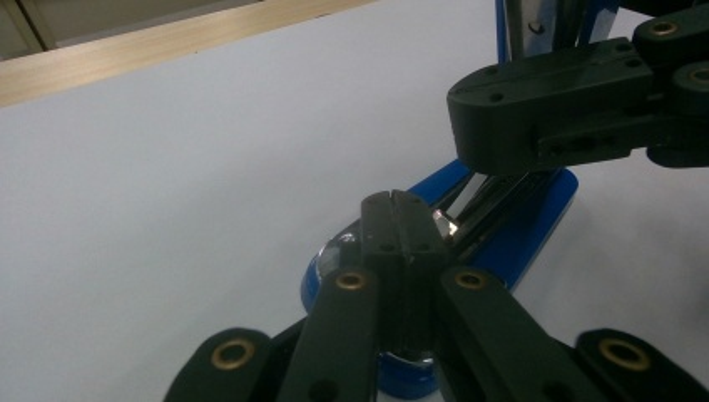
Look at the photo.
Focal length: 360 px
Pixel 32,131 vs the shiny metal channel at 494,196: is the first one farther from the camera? yes
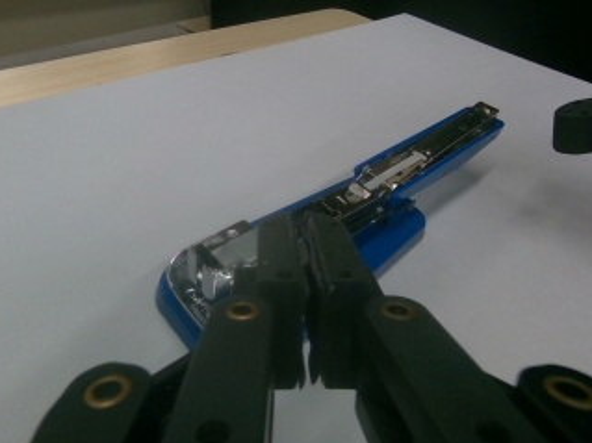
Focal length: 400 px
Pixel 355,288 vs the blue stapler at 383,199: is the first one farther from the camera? no
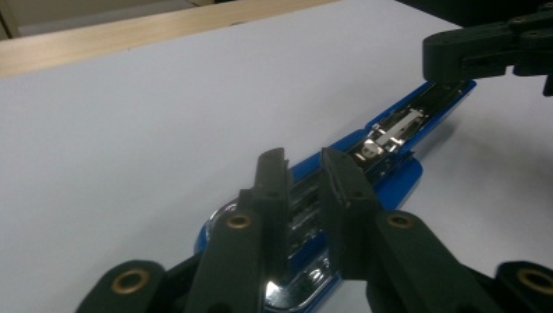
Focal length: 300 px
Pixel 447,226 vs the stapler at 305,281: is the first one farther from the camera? yes
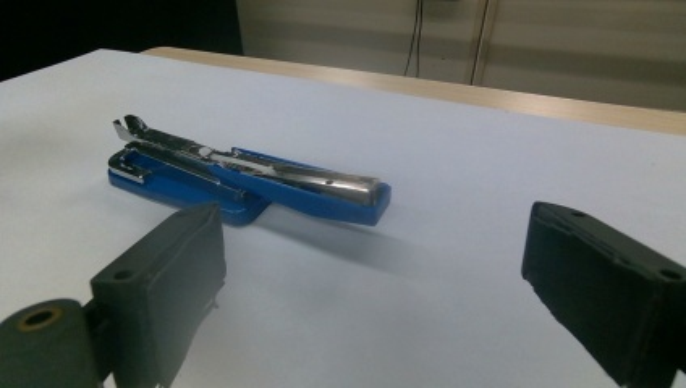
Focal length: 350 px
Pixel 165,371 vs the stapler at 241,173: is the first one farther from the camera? no
